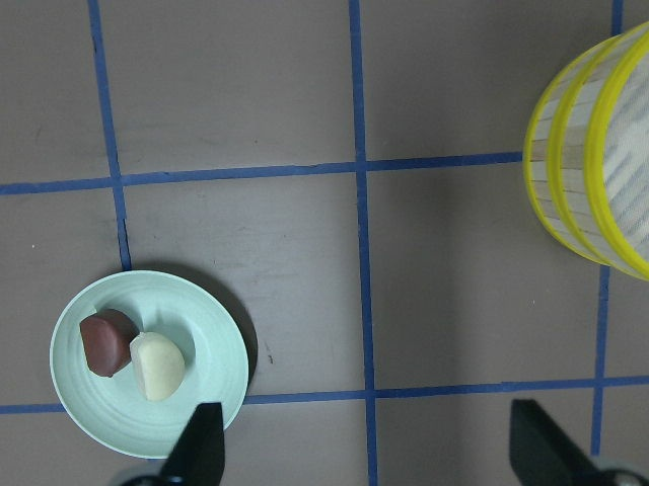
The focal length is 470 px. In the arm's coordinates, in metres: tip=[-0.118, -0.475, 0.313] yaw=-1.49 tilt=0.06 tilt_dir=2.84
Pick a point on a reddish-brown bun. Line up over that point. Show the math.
Reddish-brown bun: pixel (104, 342)
Going straight down, the gripper lands at: (346, 251)
Gap right in the picture ≈ -0.233 m
Gap up in the picture ≈ -0.081 m
Picture right, in the arm's axes = (cos(yaw), sin(yaw)) = (cos(-1.49), sin(-1.49)) = (0.081, -0.997)
Picture up, in the arm's axes = (-sin(yaw), cos(yaw)) = (0.997, 0.081)
Move = gap right × picture right + gap up × picture up = -0.233 × (0.081, -0.997) + (-0.081) × (0.997, 0.081) = (-0.100, 0.226) m
New position = tip + move = (-0.118, -0.475) + (-0.100, 0.226) = (-0.218, -0.249) m
Length of the move = √((-0.100)² + 0.226²) = 0.247 m
Lined up before moving (within 0.02 m)? 0.247 ≥ 0.02, so no
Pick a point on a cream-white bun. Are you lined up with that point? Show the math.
Cream-white bun: pixel (159, 365)
Going straight down, the gripper lands at: (346, 251)
Gap right in the picture ≈ -0.179 m
Gap up in the picture ≈ -0.101 m
Picture right, in the arm's axes = (cos(yaw), sin(yaw)) = (cos(-1.49), sin(-1.49)) = (0.081, -0.997)
Picture up, in the arm's axes = (-sin(yaw), cos(yaw)) = (0.997, 0.081)
Move = gap right × picture right + gap up × picture up = -0.179 × (0.081, -0.997) + (-0.101) × (0.997, 0.081) = (-0.115, 0.170) m
New position = tip + move = (-0.118, -0.475) + (-0.115, 0.170) = (-0.233, -0.305) m
Length of the move = √((-0.115)² + 0.170²) = 0.205 m
Lined up (within 0.02 m)? 0.205 ≥ 0.02, so no
